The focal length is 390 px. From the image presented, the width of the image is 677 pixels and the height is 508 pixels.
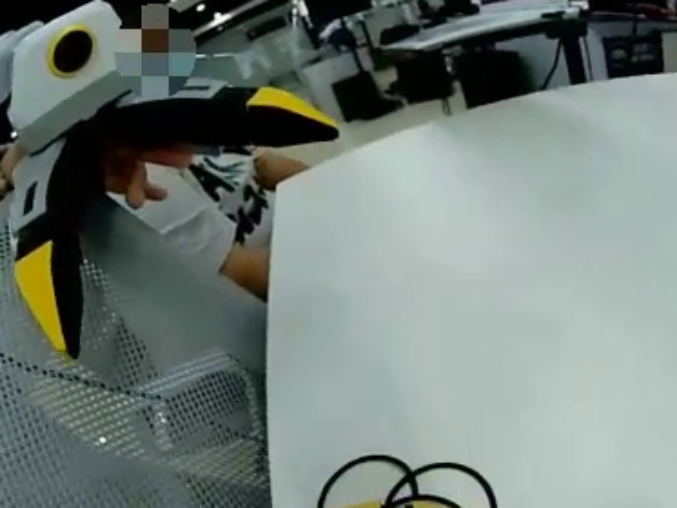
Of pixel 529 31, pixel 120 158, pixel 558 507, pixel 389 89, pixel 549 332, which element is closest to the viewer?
pixel 558 507

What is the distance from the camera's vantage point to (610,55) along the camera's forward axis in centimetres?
129.5

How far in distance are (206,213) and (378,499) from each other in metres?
0.463

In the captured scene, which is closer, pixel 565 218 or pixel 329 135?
pixel 329 135

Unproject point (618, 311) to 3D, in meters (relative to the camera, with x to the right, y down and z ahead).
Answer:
(0.131, 0.023, 0.145)

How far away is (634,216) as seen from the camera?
0.620ft

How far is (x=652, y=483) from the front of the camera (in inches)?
3.19

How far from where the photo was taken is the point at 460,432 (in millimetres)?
136

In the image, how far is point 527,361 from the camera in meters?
0.148

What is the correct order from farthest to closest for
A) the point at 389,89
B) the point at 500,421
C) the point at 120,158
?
the point at 389,89
the point at 120,158
the point at 500,421

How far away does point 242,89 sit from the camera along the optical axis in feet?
0.601

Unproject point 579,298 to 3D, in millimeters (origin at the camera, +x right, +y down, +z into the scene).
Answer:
(118, 19, 161)

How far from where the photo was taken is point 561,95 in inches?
15.95

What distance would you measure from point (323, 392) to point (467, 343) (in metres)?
0.075

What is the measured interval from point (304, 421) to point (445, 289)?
0.342 feet

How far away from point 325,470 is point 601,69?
1977 mm

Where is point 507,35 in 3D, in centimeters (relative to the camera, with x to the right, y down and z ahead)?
(22.8, -33.4, 46.0)

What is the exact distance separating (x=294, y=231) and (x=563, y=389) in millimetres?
259

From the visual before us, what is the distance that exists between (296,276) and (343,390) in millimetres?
117

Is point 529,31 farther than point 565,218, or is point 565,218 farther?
point 529,31

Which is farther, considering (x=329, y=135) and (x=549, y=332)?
(x=329, y=135)

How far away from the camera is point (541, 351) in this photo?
0.148 m

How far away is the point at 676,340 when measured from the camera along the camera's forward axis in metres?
0.118
